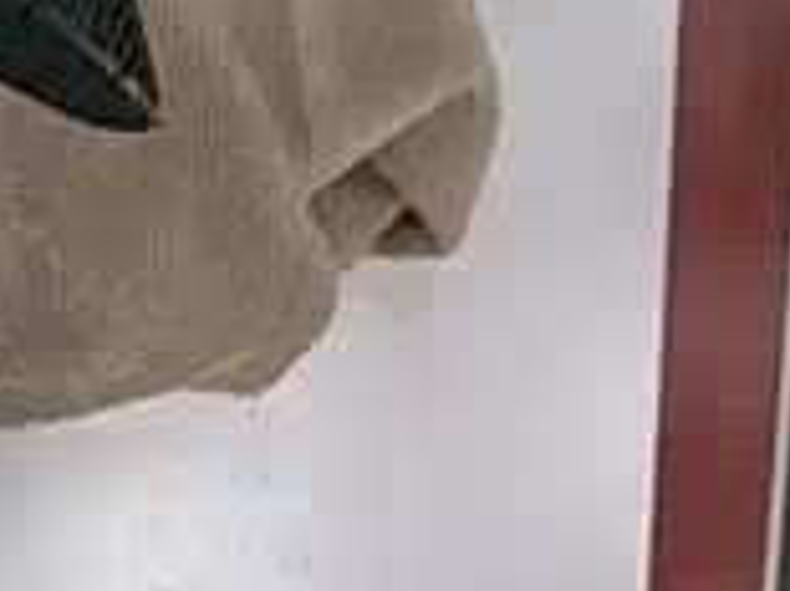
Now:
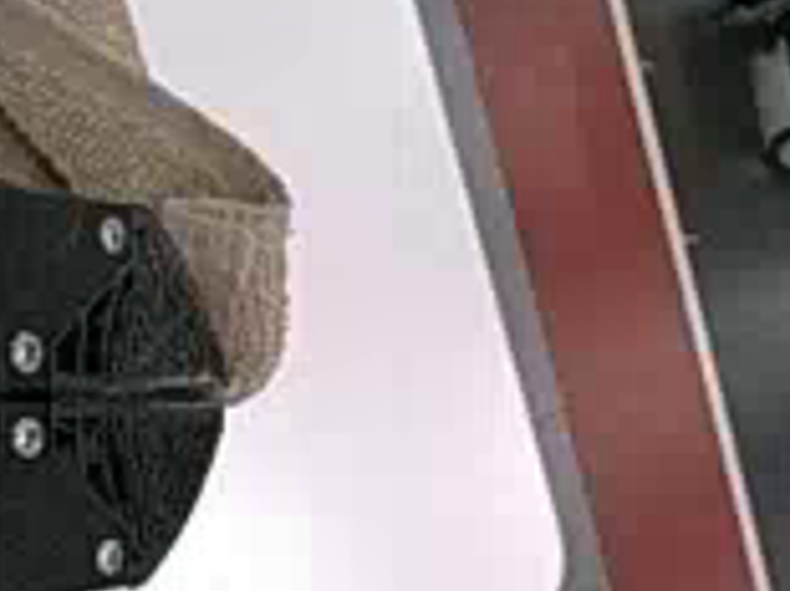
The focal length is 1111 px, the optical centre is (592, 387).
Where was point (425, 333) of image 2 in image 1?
[583, 472]
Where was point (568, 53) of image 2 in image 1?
[756, 29]
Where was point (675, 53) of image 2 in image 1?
out of view
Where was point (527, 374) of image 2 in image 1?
hidden
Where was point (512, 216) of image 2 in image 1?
hidden
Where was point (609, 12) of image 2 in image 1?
out of view
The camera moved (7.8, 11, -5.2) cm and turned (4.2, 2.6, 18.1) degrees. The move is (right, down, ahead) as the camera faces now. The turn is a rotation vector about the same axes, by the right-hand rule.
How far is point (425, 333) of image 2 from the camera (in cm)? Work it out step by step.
Match in image 1: (583, 472)
Lens distortion: small
Corrected for the turn = (583, 472) rotated by (-4.2, -2.6, -18.1) degrees = (573, 560)
Disparity in y = 560 − 333 = 227 px
Pixels from centre = 560 − 387 = 173 px
Depth = (focal length × move down − pixels from centre × move ahead) / disparity = (1111 × 11 − 173 × (-5.2)) / 227 = (12221 − (-899.6)) / 227 = 13120.6 / 227 = 57.8 cm
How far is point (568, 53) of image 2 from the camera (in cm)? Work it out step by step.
Match in image 1: (756, 29)
Lens distortion: small
Corrected for the turn = (756, 29) rotated by (-4.2, -2.6, -18.1) degrees = (599, 92)
Disparity in y = 92 − 53 = 39 px
Pixels from centre = 92 − 387 = -295 px
Depth = (focal length × move down − pixels from centre × move ahead) / disparity = (1111 × 11 − (-295) × (-5.2)) / 39 = (12221 − 1534) / 39 = 10687 / 39 = 274.0 cm
